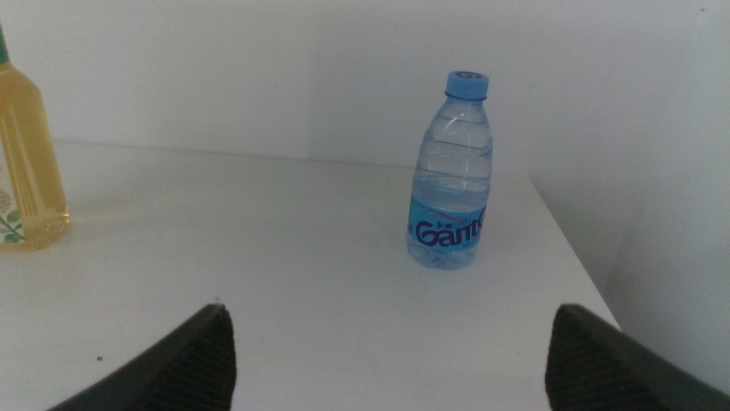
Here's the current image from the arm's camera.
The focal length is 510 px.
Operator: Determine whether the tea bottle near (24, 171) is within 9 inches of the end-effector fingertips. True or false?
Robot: False.
